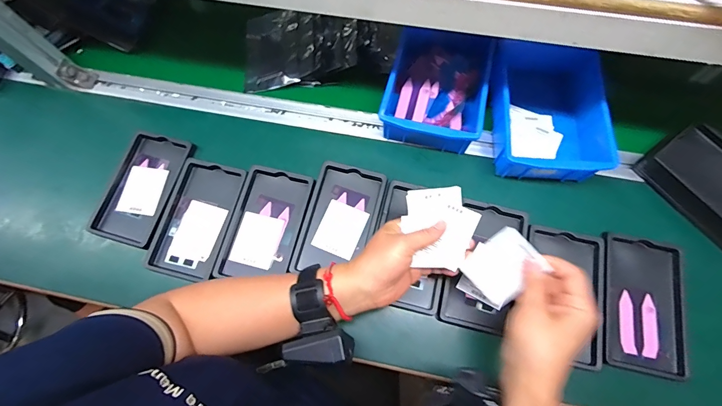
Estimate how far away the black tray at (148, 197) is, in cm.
49.7
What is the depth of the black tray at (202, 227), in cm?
47.9
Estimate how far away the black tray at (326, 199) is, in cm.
46.9
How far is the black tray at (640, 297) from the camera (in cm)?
43.1
